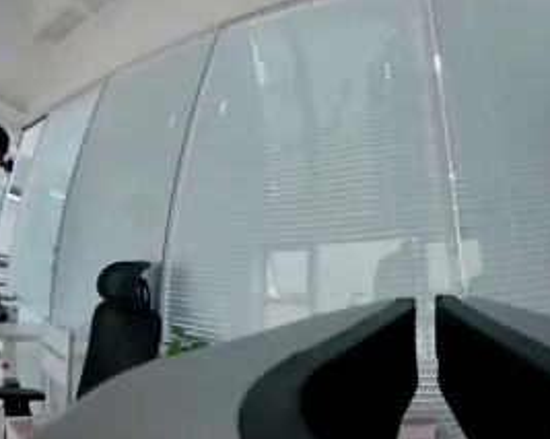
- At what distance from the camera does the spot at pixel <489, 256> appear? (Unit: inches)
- That's 27.3 inches.
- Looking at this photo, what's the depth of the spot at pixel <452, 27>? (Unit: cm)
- The spot at pixel <452, 27> sits about 85.9 centimetres away.
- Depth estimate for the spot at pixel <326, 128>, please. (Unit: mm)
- Close to 1077 millimetres.
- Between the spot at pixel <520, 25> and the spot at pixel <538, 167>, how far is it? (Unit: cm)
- Close to 56.8 centimetres.
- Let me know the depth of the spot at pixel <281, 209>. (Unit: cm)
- Depth: 112.1 centimetres.
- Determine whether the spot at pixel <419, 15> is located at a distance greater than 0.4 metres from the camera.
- yes
